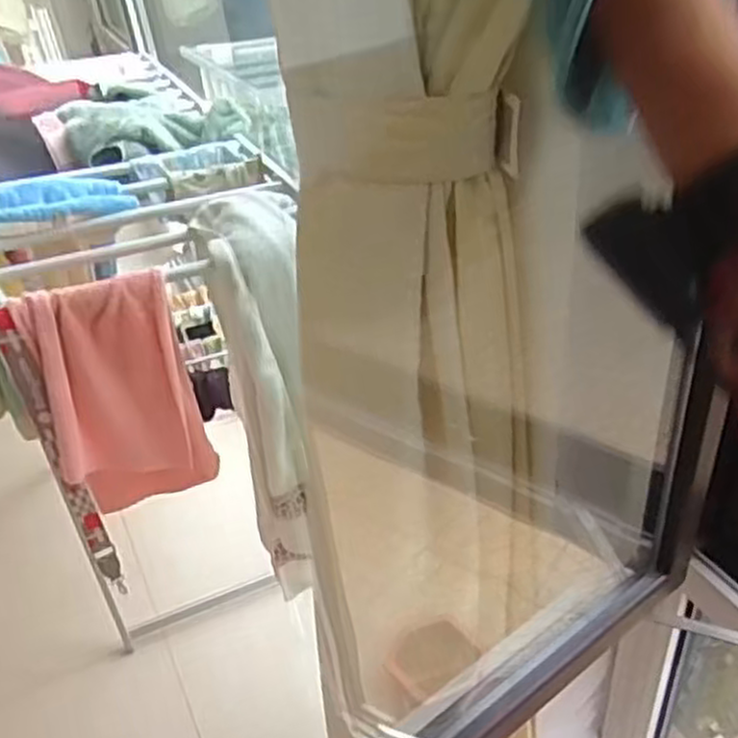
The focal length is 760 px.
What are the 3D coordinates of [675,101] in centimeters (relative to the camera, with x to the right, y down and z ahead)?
(12.7, -10.9, 31.4)

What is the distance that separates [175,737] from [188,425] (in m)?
1.02

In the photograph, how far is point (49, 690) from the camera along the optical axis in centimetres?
232.7

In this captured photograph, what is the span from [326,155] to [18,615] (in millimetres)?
2268

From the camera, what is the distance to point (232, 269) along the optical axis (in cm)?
122.8

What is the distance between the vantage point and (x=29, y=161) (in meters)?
1.84

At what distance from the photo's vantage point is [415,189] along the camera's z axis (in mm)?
593

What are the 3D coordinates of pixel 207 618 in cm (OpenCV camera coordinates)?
(-42.8, 67.1, 204.5)

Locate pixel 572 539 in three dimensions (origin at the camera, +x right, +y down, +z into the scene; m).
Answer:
(0.233, 0.196, 0.837)

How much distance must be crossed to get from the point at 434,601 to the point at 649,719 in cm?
49.4

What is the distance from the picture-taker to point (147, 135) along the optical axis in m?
1.78

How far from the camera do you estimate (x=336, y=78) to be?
1.884ft

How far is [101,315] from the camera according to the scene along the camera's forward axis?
121.2 centimetres

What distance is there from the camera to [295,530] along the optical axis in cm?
144.6

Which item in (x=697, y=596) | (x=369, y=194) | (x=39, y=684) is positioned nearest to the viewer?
(x=369, y=194)

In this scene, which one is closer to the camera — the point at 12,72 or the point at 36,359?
the point at 36,359

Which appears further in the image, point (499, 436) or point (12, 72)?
point (12, 72)

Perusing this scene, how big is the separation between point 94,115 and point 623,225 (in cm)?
168.2

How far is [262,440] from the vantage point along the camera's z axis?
1.40 metres

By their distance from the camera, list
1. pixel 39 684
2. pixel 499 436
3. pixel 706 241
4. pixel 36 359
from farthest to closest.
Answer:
pixel 39 684
pixel 36 359
pixel 499 436
pixel 706 241

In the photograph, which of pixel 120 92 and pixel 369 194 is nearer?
pixel 369 194

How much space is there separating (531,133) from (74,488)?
3.419 ft

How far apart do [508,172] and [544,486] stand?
31.6 cm
